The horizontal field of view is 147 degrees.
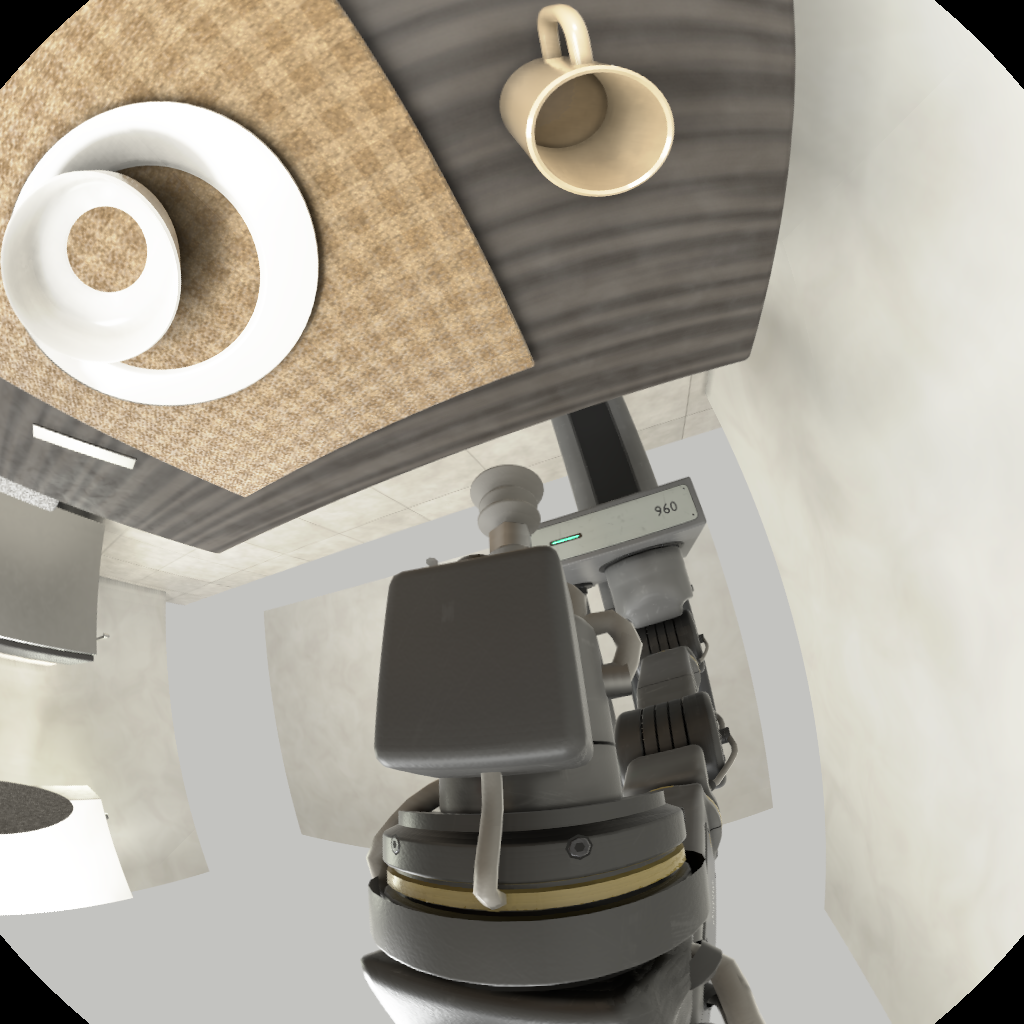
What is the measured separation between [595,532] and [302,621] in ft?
15.060

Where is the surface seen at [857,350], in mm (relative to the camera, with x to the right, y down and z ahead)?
(816, -381, 640)

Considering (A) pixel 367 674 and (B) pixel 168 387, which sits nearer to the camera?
(B) pixel 168 387

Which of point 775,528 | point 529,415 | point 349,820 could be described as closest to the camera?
point 529,415

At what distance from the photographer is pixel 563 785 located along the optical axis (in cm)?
6.0

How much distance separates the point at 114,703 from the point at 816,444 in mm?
5024

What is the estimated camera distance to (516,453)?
2.162 metres

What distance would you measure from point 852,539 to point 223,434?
4.800ft

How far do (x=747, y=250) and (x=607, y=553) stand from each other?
0.449 meters

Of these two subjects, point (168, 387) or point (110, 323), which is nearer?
point (110, 323)

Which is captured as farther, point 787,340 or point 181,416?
point 787,340

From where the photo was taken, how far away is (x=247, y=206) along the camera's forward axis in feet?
0.550

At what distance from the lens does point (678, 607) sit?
597 mm

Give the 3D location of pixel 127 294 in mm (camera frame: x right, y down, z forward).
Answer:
(-303, -171, 175)

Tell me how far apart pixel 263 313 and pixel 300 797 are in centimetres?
542.3

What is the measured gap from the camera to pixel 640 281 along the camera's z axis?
0.328m

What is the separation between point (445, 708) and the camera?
0.052m

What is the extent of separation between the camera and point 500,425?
524 millimetres

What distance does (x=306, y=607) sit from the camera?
4.200m

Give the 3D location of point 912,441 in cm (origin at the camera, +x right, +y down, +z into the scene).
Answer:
(86.5, -15.2, 54.4)

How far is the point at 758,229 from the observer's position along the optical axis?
0.266 m

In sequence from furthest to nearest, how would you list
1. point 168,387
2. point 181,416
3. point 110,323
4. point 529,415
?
1. point 529,415
2. point 181,416
3. point 168,387
4. point 110,323

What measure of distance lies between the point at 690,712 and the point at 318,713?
468.0 centimetres
